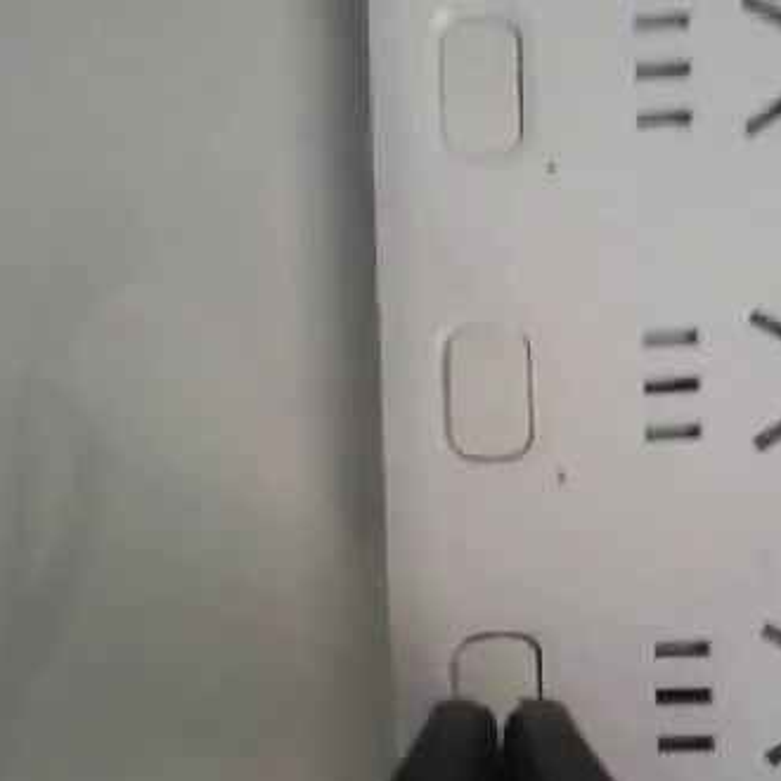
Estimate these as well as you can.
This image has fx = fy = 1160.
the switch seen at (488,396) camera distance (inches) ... 6.2
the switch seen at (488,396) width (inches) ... 0.5
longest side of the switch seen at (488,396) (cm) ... 1.8
